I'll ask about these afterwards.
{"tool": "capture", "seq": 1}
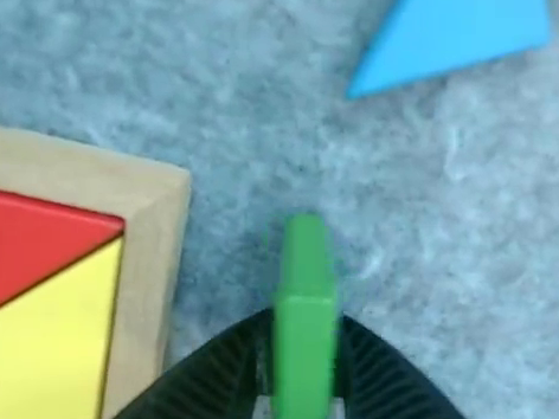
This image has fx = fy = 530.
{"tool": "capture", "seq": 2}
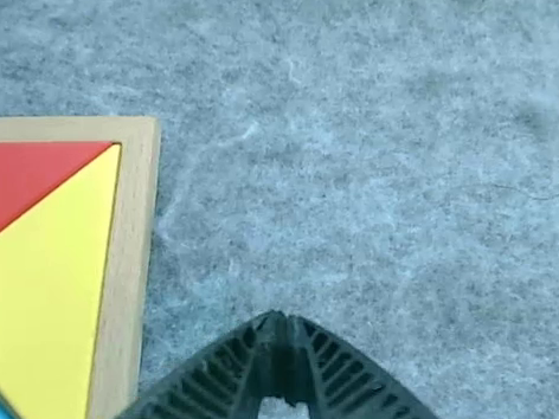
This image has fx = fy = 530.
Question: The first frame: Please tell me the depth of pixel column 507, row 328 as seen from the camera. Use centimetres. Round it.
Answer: 11 cm

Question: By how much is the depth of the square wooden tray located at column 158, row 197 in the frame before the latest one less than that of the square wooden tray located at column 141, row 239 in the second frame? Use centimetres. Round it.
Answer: 6 cm

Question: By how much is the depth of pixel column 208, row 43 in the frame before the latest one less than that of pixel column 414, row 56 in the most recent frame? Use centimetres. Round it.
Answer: 9 cm

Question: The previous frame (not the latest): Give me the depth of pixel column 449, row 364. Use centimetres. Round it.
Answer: 11 cm

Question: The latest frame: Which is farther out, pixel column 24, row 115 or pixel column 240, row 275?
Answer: pixel column 24, row 115

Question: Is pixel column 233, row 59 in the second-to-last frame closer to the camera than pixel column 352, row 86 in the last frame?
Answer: yes

